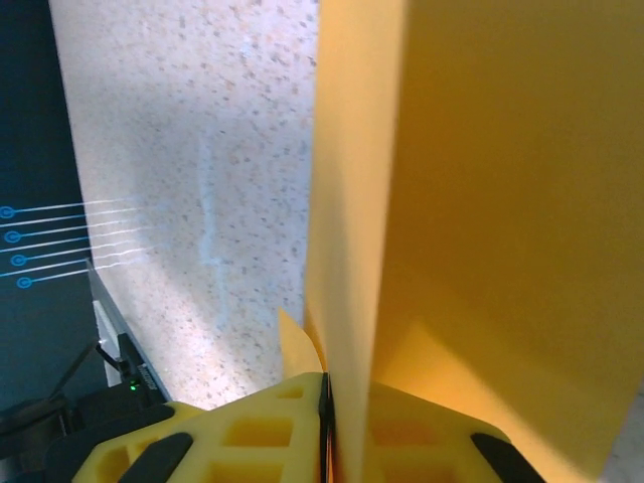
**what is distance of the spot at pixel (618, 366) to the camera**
7.1cm.

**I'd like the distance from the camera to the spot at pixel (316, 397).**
7.5cm.

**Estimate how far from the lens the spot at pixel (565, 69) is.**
6.6cm.

